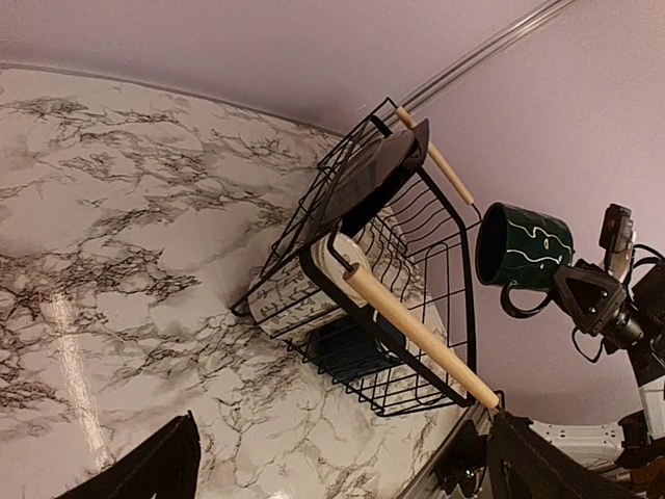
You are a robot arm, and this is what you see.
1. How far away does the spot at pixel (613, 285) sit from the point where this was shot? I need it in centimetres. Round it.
28cm
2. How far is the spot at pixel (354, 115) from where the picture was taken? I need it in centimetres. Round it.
80cm
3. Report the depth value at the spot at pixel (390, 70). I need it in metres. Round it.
0.68m
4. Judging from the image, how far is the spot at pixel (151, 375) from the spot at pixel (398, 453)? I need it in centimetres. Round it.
39cm
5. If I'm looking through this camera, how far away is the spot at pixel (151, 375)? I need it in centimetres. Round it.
29cm
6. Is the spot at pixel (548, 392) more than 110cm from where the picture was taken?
No
